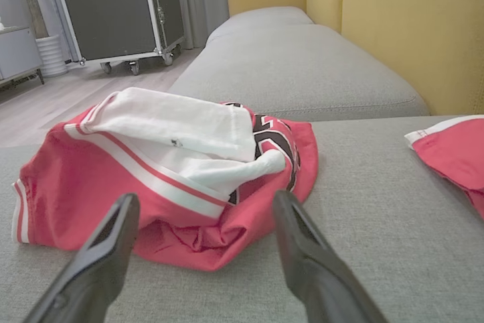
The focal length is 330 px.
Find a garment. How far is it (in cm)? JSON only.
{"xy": [193, 153], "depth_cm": 23.3}
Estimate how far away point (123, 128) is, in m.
0.218
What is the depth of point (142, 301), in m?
0.220
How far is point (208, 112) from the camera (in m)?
0.253
